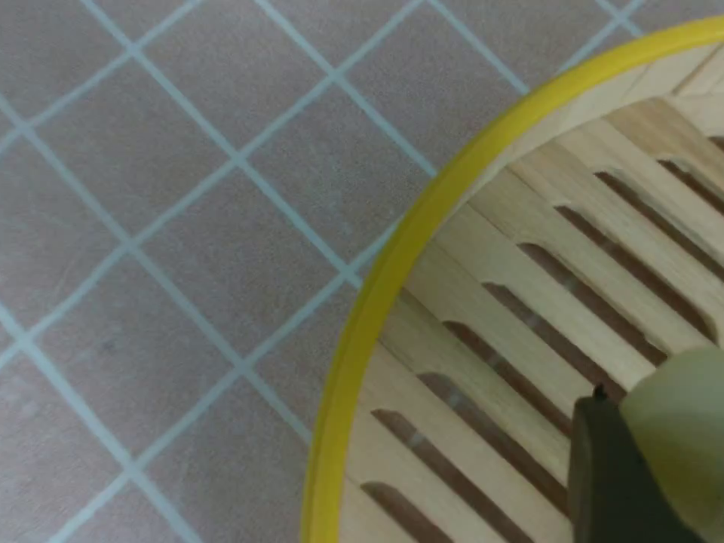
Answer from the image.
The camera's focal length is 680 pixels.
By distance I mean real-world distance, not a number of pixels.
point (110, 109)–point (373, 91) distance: 0.08 metres
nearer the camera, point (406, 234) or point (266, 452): Point (406, 234)
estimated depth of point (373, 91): 0.22 metres
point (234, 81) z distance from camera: 0.22 metres
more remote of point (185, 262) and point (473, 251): Point (185, 262)
